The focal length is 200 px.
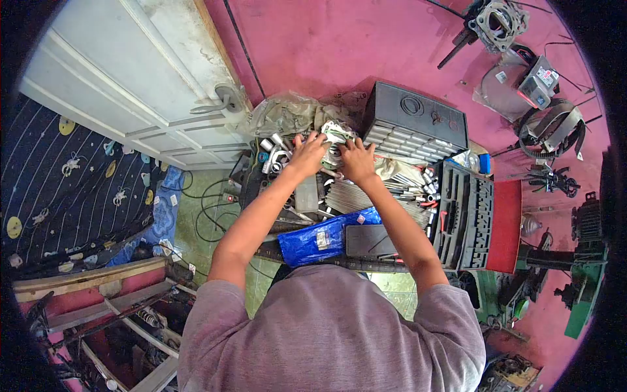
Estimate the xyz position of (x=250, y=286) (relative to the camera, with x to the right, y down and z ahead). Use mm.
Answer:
(-413, 640, 1306)

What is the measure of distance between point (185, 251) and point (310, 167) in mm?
1349

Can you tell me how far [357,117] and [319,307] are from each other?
542mm

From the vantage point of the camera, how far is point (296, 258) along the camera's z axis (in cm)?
55.8

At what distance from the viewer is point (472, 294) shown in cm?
105.8

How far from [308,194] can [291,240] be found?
0.14m

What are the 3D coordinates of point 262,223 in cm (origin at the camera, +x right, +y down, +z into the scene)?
(-9.1, 5.3, 39.6)

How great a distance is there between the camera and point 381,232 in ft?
1.84

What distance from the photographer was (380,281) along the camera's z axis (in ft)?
4.34

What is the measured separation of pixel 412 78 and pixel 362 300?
1.812 ft

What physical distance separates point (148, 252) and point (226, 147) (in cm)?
122.7

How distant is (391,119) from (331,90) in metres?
0.24

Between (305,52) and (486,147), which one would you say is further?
(486,147)

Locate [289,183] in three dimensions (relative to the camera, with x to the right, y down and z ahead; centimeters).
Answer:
(-4.1, -3.2, 45.8)

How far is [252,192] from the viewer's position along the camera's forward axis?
613mm

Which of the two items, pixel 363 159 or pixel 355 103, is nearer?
pixel 363 159

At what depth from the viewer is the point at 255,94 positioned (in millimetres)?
626

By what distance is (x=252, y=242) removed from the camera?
0.37 meters

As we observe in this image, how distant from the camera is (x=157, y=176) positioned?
1.31 metres

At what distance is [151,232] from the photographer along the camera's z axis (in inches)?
51.28
